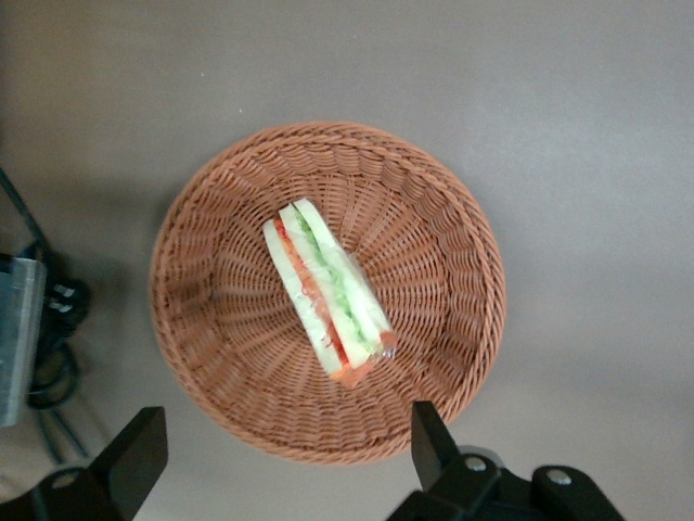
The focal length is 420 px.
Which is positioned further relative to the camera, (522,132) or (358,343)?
(522,132)

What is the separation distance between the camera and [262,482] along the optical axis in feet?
1.476

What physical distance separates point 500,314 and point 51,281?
0.404 m

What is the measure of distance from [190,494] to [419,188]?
40.8 cm

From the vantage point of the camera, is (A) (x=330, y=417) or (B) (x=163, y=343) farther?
(A) (x=330, y=417)

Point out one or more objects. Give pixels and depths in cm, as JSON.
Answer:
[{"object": "small triangular sandwich wedge", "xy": [329, 293], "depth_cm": 29.9}, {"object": "round reddish-brown wicker basket", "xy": [218, 228], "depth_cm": 37.2}]

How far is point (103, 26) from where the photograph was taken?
0.359m

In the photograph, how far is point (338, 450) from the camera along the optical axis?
37.6 cm

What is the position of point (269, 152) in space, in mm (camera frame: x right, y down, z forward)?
(-62, -87, 324)

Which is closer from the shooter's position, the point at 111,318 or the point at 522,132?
the point at 522,132

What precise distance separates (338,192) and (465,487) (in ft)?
0.963

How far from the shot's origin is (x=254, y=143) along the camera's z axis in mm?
319

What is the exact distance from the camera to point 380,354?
29.8 centimetres

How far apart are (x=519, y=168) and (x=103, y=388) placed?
46.2cm

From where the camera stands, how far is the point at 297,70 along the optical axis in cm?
35.7

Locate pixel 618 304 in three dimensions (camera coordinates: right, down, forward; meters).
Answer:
(0.248, 0.035, 0.385)

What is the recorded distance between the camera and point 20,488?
47.0cm

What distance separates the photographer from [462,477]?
0.101m
